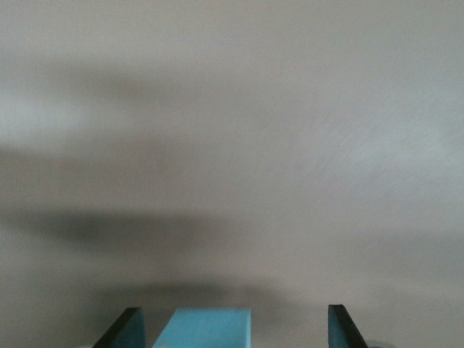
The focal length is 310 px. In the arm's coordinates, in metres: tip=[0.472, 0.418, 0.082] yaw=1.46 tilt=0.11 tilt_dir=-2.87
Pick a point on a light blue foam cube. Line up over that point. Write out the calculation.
Light blue foam cube: pixel (202, 346)
Going straight down, the gripper lands at: (248, 269)
Error right in the picture: about -0.025 m
Error up in the picture: about -0.033 m
Picture right, in the arm's axes = (cos(yaw), sin(yaw)) = (cos(1.46), sin(1.46)) = (0.111, 0.994)
Picture up, in the arm's axes = (-sin(yaw), cos(yaw)) = (-0.994, 0.111)
Move = error right * picture right + error up * picture up = -0.025 * (0.111, 0.994) + (-0.033) * (-0.994, 0.111) = (0.030, -0.029) m
Goal = tip + move = (0.472, 0.418) + (0.030, -0.029) = (0.502, 0.389) m
Length of the move = sqrt(0.030^2 + (-0.029)^2) = 0.042 m
Lined up to begin with (within 0.02 m)? 0.042 >= 0.02, so no
